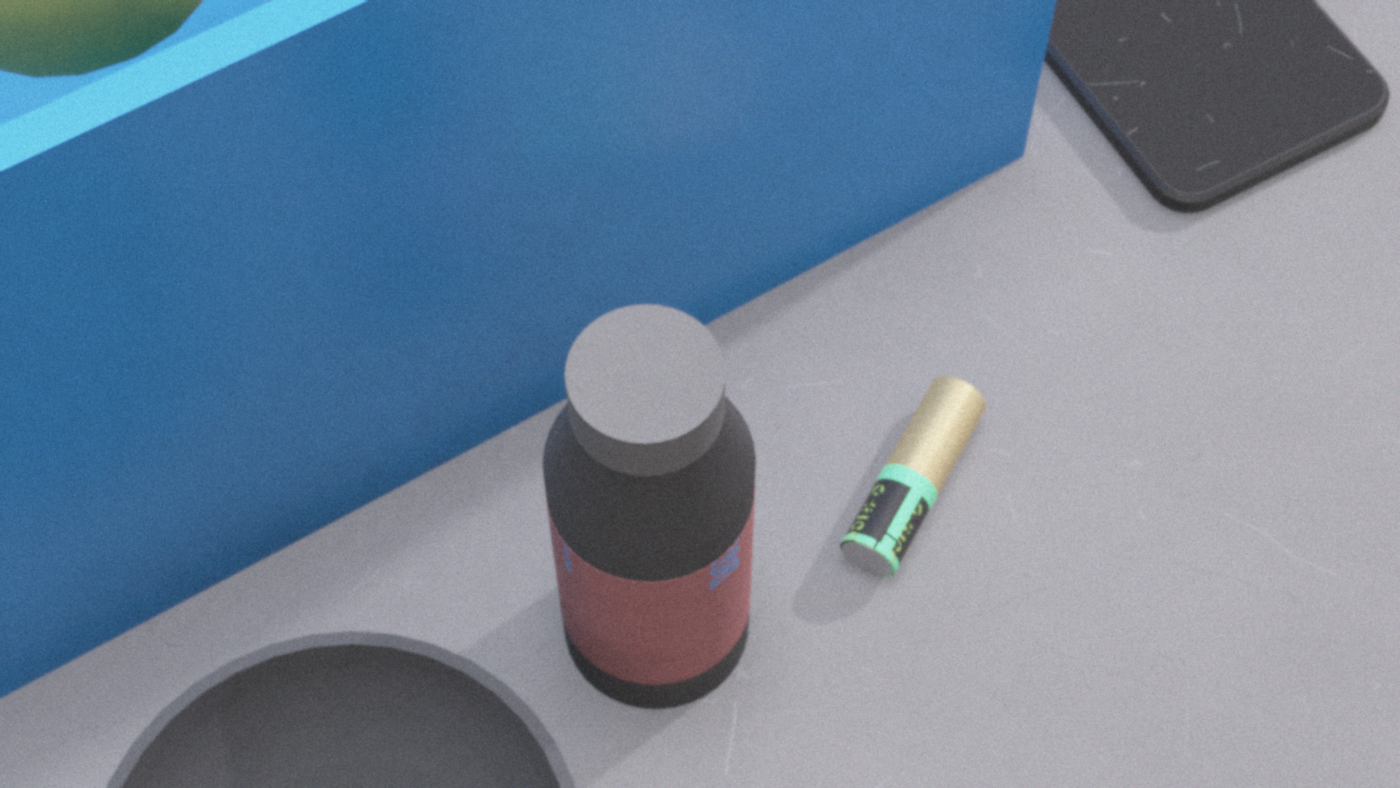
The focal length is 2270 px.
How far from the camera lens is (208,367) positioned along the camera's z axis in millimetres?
458

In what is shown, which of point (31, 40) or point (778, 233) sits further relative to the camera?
point (778, 233)

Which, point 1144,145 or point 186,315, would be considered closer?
point 186,315

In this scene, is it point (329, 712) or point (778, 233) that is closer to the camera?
point (329, 712)

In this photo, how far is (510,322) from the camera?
1.673 feet

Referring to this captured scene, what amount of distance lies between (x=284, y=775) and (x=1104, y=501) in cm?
20.0

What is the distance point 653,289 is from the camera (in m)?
0.534

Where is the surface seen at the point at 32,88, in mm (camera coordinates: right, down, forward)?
(-176, -80, 596)

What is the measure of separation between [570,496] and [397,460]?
0.099 m

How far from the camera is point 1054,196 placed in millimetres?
582

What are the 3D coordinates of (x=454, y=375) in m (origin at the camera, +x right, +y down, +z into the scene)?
(-0.056, -0.004, 0.514)

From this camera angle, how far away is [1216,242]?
0.575 meters

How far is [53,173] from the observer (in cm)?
38.7

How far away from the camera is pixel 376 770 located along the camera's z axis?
49.8cm

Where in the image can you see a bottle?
(651, 509)

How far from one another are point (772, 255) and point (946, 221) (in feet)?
0.171

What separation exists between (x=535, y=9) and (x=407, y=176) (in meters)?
0.044

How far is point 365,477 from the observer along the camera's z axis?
20.79 inches
